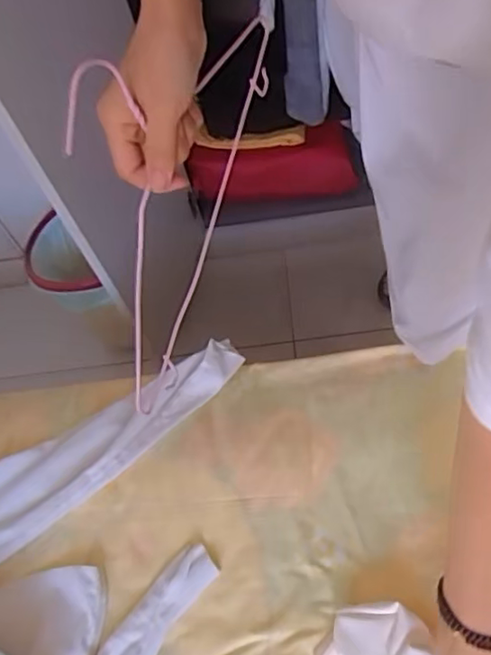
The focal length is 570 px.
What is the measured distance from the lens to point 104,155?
904 millimetres

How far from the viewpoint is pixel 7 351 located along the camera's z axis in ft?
4.714

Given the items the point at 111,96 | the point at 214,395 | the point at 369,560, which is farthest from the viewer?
the point at 214,395

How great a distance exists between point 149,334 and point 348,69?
585 millimetres

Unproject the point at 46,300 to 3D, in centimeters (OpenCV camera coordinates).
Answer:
(-49.1, -4.7, 157.5)

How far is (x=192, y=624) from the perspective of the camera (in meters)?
0.545

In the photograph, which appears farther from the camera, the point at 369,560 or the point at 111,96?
the point at 369,560

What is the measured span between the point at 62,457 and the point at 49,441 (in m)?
0.034

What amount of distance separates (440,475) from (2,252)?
4.339ft

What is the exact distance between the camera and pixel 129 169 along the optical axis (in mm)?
447

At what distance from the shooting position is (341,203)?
1.324m

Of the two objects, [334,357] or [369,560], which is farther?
[334,357]

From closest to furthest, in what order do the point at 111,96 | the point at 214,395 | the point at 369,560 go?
the point at 111,96, the point at 369,560, the point at 214,395

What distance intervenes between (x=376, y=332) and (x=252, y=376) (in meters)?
0.585

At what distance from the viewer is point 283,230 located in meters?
1.305

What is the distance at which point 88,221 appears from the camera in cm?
86.7

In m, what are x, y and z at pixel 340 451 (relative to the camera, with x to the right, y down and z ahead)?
(0.114, 0.148, 0.636)

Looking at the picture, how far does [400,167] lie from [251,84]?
16.5 centimetres

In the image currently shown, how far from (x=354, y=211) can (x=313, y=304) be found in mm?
233

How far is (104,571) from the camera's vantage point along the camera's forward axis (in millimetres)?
594

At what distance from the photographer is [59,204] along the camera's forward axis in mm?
819

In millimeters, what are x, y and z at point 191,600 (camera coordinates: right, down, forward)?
(-52, 281, 556)
